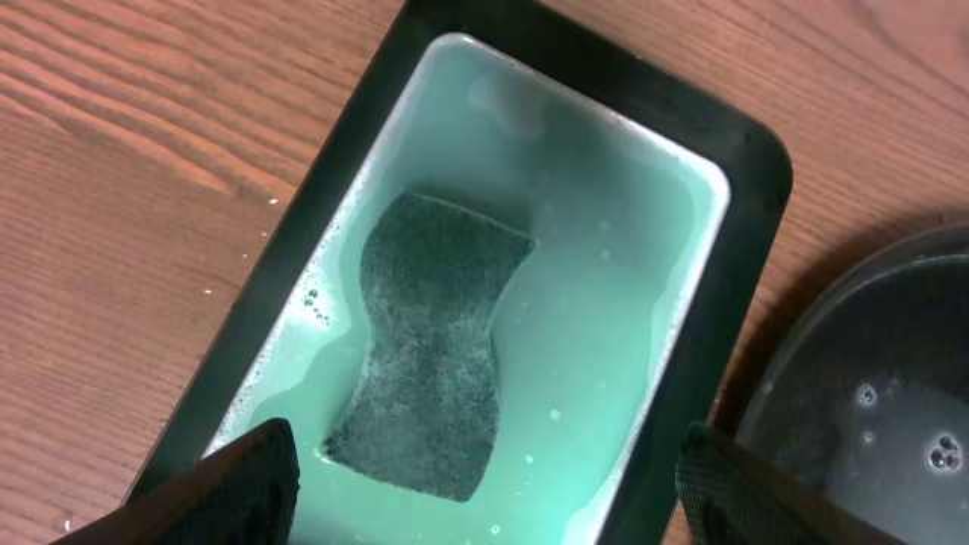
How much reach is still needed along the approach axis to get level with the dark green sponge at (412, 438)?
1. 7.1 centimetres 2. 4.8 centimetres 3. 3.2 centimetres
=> 1
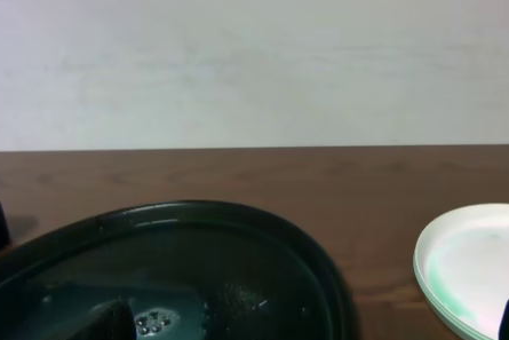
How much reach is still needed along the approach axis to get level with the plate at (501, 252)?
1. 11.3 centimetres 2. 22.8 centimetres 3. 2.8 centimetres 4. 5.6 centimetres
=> 2
